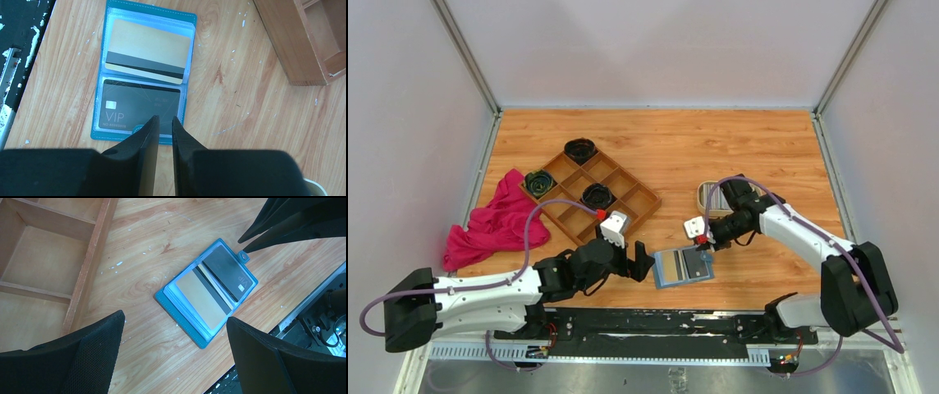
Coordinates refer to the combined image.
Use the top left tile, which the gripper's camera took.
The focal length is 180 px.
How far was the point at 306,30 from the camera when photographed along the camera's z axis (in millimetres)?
181

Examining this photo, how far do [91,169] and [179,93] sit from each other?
171mm

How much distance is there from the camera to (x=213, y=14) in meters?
0.216

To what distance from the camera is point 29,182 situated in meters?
0.030

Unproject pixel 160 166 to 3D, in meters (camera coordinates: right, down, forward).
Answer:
(-0.013, 0.085, 0.213)

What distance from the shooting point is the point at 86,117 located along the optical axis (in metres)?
0.197

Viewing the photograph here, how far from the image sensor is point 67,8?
189mm

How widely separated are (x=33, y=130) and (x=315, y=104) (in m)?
0.360

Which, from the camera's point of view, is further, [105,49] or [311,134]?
[311,134]

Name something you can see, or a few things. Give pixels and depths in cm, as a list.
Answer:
- gold striped card [149, 51]: 19.2 cm
- dark VIP card [140, 108]: 19.6 cm

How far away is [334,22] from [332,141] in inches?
6.53

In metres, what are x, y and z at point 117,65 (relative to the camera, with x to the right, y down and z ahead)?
(-0.058, -0.033, 0.188)

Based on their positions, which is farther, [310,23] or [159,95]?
[310,23]

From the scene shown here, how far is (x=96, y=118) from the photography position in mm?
191

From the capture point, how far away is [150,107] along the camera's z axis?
198mm

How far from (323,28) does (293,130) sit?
14.4 centimetres

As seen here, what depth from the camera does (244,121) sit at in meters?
0.229
